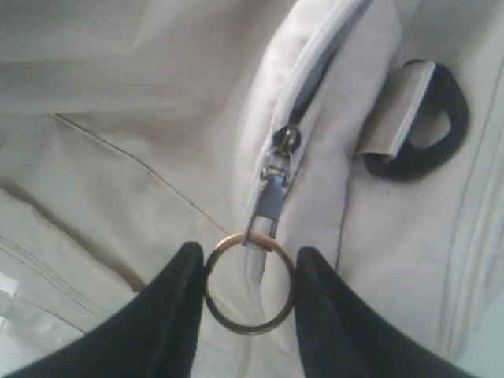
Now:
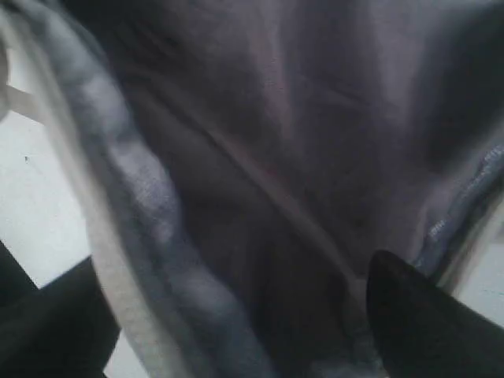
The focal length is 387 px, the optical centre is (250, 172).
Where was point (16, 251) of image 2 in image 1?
out of view
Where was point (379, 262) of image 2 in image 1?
on the gripper
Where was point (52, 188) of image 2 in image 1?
out of view
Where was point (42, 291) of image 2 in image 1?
on the gripper
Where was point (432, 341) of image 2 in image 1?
on the gripper
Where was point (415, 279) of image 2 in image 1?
on the gripper
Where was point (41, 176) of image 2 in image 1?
out of view
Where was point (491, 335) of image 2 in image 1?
on the gripper
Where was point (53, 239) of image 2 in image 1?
out of view
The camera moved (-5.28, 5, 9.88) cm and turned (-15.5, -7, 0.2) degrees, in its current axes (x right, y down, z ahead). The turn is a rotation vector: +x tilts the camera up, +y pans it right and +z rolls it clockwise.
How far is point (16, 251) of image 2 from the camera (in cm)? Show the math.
In image 1: out of view, so can't triangulate
Depth by eye: about 35.4 cm
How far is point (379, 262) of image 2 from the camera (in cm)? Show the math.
In image 1: it moves with the camera, so can't triangulate
Depth by eye: about 11.2 cm
